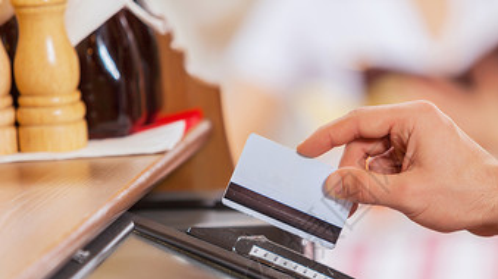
Operator: What's the depth to the dark brown bottle seen at x=112, y=80, in mm? Reply in plain English.
Robot: Maybe 1140 millimeters.
Operator: Can you tell how far the card reader slot is from the camera, in mm? Reply in plain English.
Robot: Roughly 916 millimeters.
Operator: is the white credit card more distant from the lens than pixel x=83, y=12
Answer yes or no.
Robot: no
Operator: I want the one farther from the camera, pixel x=489, y=203 or pixel x=182, y=201. Reply in plain English.
Robot: Farther: pixel x=182, y=201
Operator: how far is the white credit card seen at x=285, y=191 from the card reader slot seen at x=294, y=265 in real life
[mm] Reply in plain English.
Robot: My estimate is 48 millimeters.
Operator: Distance of pixel x=182, y=96 from the lens, in mm? Reply in plain English.
Robot: I'd estimate 1337 millimeters.
Operator: Determine the distance from the dark brown bottle seen at x=112, y=80 to pixel x=182, y=96. [mm] Reply in plain English.
Robot: 200 millimeters or so.
